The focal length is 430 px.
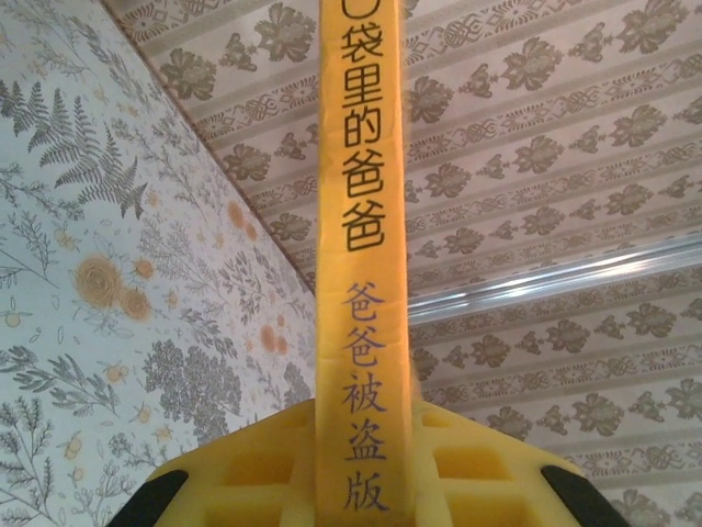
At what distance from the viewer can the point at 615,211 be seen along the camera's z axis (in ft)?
2.34

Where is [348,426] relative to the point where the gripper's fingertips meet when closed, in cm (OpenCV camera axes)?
(-0.3, -1.2, -3.6)

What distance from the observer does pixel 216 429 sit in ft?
1.50

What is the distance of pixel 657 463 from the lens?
1.957ft

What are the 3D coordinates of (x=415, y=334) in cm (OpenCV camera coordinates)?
(12.3, 14.2, 87.0)

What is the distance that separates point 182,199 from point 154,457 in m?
0.28

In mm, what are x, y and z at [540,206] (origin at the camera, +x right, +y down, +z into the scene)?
(308, -95, 707)

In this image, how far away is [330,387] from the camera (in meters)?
0.06

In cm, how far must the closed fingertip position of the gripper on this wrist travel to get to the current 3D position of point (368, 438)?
3.8

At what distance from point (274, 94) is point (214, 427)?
41.2 centimetres

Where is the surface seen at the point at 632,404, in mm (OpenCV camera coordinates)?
(429, 217, 653)

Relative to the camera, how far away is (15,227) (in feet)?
0.99

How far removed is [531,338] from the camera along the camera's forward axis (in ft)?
2.54

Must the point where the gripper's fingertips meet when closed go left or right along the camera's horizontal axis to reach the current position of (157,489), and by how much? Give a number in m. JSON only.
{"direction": "left", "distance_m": 0.030}

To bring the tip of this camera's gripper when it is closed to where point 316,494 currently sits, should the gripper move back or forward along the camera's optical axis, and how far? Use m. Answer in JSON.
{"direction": "back", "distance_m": 0.036}

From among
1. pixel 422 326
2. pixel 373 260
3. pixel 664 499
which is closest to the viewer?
pixel 373 260

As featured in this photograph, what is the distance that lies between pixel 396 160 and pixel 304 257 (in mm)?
733

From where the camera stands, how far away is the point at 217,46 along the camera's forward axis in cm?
51.2

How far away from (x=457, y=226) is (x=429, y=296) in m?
0.19

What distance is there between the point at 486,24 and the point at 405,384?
55.2cm

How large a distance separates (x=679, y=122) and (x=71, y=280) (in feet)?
2.48

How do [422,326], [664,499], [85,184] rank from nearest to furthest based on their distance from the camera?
1. [85,184]
2. [664,499]
3. [422,326]

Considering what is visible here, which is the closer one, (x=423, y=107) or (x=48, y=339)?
(x=48, y=339)

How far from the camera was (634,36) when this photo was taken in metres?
0.51

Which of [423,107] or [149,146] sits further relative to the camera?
[423,107]

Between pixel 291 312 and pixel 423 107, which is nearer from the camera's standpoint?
pixel 423 107

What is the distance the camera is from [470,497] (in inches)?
2.30
